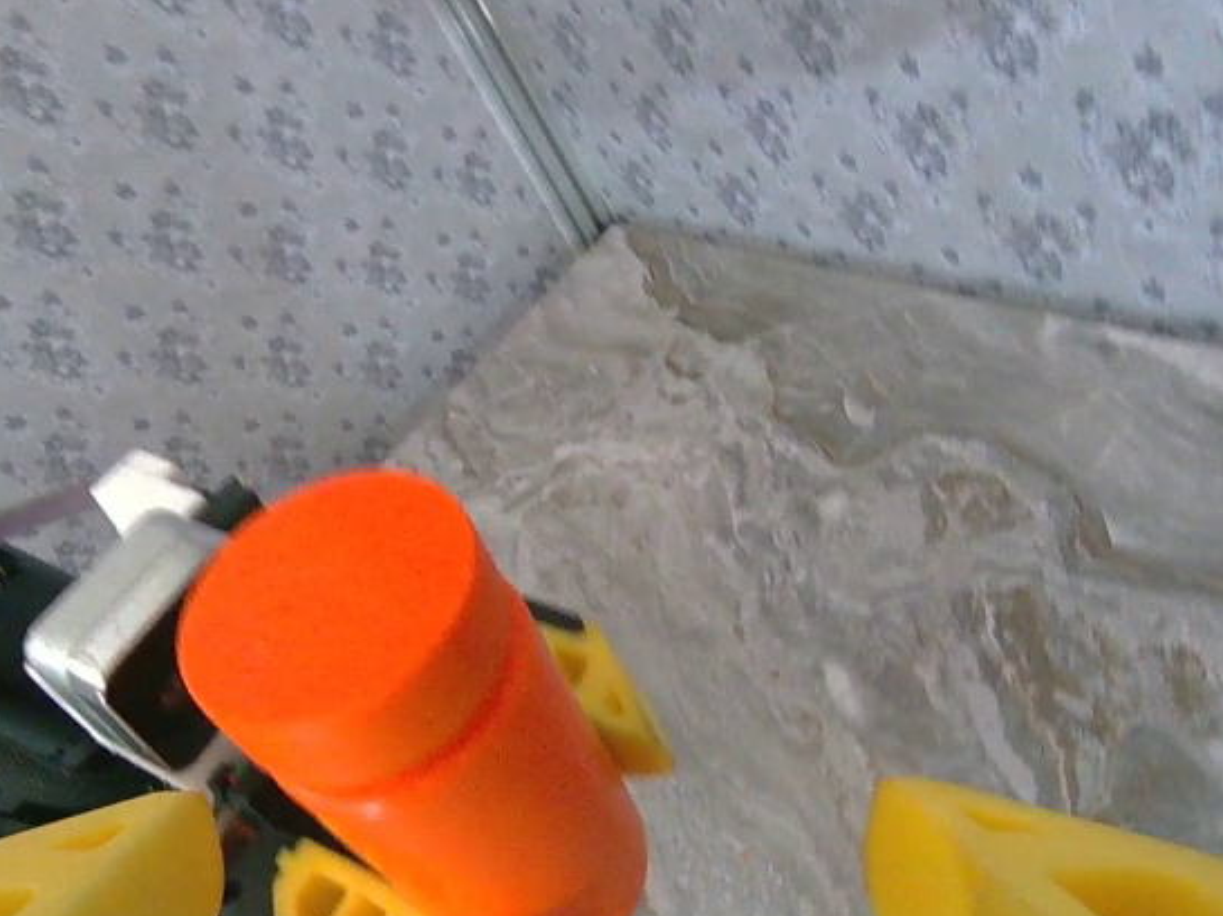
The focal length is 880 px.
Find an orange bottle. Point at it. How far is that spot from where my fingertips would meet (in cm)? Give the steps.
Where the fingertips would meet: pixel (541, 827), depth ≈ 9.3 cm
Orange bottle: pixel (361, 650), depth ≈ 12.5 cm
Ahead = object depth - fingertip depth = 12.5 - 9.3 = 3.2 cm
Right of the fingertips ≈ -2.5 cm
Down from the fingertips ≈ -1.3 cm
Distance = √(ahead² + right² + down²) = √(3.2² + (-2.5)² + (-1.3)²) = 4.3 cm
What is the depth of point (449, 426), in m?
0.726
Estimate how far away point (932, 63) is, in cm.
44.9
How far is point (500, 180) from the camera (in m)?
0.786
